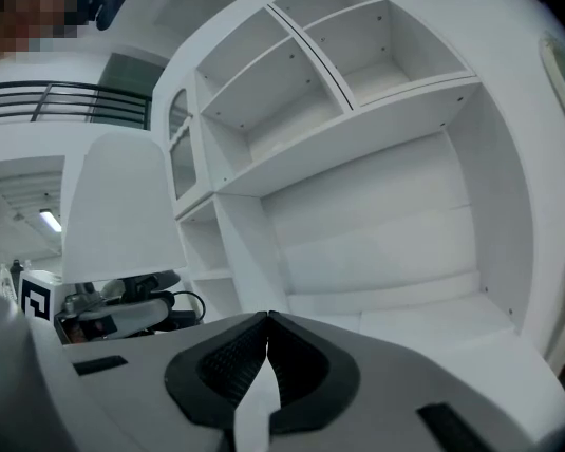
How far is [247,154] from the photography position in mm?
633

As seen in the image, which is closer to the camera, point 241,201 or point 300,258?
point 241,201

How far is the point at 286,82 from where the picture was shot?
439mm

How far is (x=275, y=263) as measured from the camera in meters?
0.615

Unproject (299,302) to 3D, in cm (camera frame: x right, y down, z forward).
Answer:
(7.0, 30.2, 59.5)

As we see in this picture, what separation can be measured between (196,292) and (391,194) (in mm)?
776

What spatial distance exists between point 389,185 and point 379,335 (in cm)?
42.1

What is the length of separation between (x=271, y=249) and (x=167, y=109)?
2.828 feet

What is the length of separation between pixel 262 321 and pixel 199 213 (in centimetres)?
55.0

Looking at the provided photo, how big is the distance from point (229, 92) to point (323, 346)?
634 mm

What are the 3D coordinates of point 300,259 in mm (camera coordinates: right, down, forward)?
(69, 127, 603)

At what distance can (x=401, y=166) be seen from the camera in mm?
408

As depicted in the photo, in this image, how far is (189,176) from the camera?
0.492 m

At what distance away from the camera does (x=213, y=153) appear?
0.473 meters

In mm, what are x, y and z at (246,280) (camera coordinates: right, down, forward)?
(-109, 167, 465)

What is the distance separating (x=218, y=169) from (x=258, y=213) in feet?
0.717

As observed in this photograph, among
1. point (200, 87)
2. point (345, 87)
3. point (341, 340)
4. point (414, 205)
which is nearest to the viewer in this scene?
point (341, 340)

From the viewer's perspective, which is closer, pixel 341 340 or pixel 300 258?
pixel 341 340

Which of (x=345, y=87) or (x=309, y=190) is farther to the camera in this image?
(x=309, y=190)

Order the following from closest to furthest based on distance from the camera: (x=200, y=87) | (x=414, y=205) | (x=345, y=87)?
(x=345, y=87), (x=414, y=205), (x=200, y=87)

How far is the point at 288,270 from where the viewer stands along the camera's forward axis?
63.2 cm

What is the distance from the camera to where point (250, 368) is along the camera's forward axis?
79 millimetres

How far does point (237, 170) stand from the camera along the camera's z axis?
0.554 m
